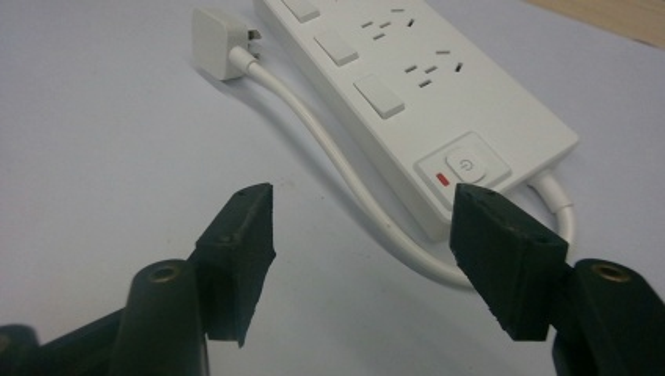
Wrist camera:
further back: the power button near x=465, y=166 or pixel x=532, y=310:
the power button near x=465, y=166
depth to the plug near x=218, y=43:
20.2 cm
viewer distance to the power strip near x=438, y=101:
17.9 cm
